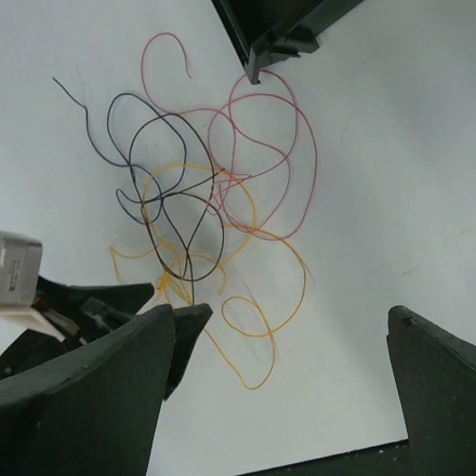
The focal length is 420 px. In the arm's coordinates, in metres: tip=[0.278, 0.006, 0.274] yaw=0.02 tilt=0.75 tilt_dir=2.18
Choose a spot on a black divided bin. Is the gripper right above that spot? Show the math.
Black divided bin: pixel (269, 31)
Where the gripper would land: (417, 206)
Error right in the image ~ -0.096 m
Error up in the image ~ 0.131 m
Image right, in the arm's axes = (cos(yaw), sin(yaw)) = (cos(0.02), sin(0.02)) = (1.000, 0.020)
Image up, in the arm's axes = (-sin(yaw), cos(yaw)) = (-0.020, 1.000)
Move = error right * image right + error up * image up = -0.096 * (1.000, 0.020) + 0.131 * (-0.020, 1.000) = (-0.099, 0.129) m
New position = tip + move = (0.278, 0.006) + (-0.099, 0.129) = (0.179, 0.135) m
Distance to move = sqrt((-0.099)**2 + 0.129**2) = 0.163 m
Lined up (within 0.02 m)? 0.163 >= 0.02, so no
